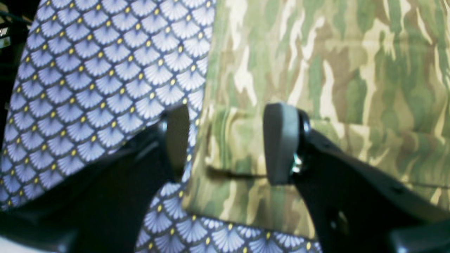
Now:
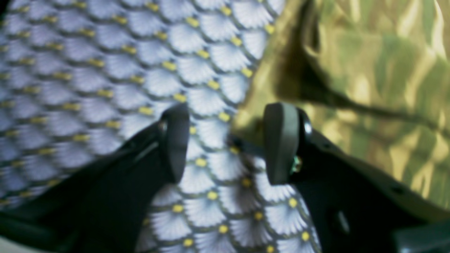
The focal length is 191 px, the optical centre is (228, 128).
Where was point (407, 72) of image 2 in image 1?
hidden
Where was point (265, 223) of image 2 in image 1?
out of view
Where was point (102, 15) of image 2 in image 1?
[86, 137]
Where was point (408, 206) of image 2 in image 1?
on the gripper
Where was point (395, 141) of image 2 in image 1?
hidden
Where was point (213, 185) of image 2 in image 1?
[183, 248]
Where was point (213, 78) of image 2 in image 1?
hidden
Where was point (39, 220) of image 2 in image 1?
on the gripper
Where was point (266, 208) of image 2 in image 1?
out of view
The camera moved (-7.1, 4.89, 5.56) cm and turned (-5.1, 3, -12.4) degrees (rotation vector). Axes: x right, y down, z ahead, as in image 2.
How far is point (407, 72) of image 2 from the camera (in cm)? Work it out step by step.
In image 1: hidden, so can't triangulate
Depth by eye ≈ 14.5 cm
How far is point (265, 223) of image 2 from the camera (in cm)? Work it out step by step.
In image 1: out of view, so can't triangulate
Depth by eye ≈ 14.8 cm
